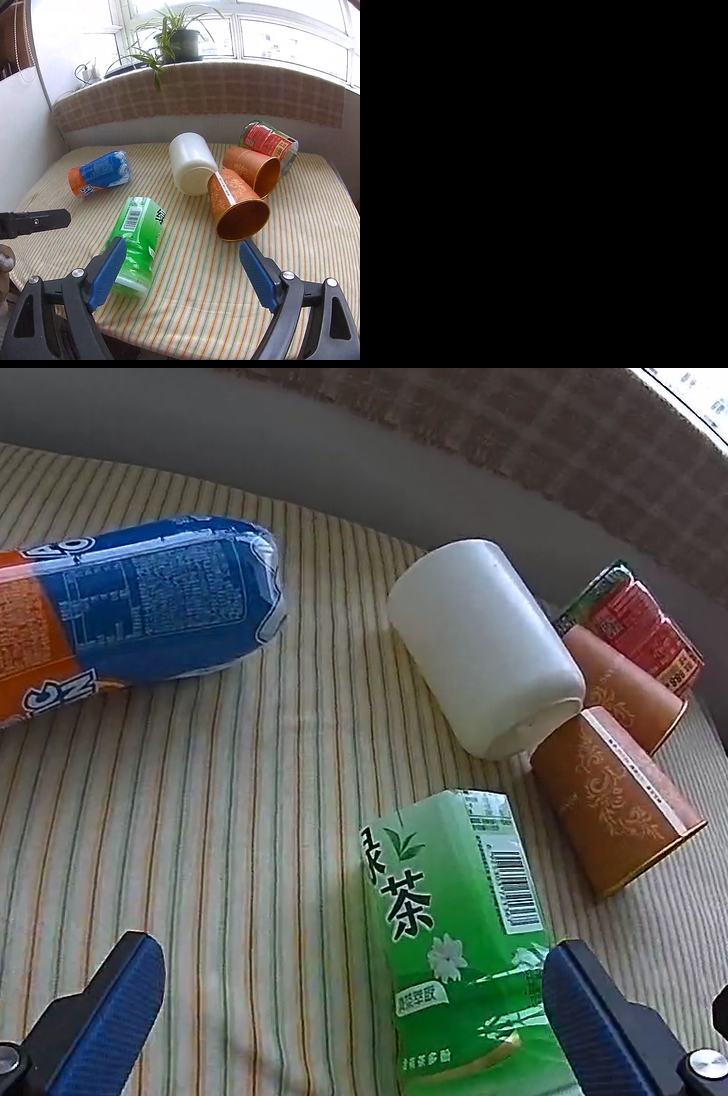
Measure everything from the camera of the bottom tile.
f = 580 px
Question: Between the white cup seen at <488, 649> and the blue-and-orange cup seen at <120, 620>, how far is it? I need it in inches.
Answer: 6.3 in

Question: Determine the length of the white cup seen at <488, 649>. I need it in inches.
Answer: 4.3 in

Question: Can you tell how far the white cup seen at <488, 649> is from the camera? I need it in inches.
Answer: 10.1 in

